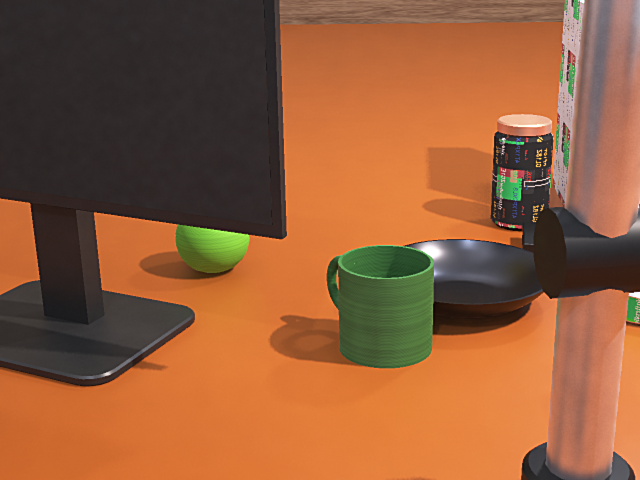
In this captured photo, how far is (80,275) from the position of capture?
2.966 ft

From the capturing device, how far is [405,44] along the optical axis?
276.2 cm

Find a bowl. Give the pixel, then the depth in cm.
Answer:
[480,277], 102.7 cm

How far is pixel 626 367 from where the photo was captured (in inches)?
32.96

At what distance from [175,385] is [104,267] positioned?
0.314 m

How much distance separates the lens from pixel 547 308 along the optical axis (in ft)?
3.153

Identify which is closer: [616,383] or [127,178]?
[616,383]

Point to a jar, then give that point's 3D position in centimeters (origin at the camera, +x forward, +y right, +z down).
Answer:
(521, 169), at (115.4, 24.6, -8.6)

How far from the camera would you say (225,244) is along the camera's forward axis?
1.032m

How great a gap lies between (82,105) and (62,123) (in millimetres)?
31

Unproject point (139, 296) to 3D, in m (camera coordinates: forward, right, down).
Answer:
(1.011, -0.193, 0.060)

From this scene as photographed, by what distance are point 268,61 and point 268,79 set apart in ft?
0.046

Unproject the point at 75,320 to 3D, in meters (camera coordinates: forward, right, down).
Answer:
(0.926, -0.240, 0.079)

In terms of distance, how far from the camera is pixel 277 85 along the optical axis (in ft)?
2.417

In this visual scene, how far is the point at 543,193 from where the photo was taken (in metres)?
1.171

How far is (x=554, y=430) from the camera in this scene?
24.18 inches

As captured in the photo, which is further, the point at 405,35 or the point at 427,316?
the point at 405,35

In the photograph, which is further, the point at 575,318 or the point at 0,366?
the point at 0,366

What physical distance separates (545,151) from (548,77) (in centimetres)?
111.9
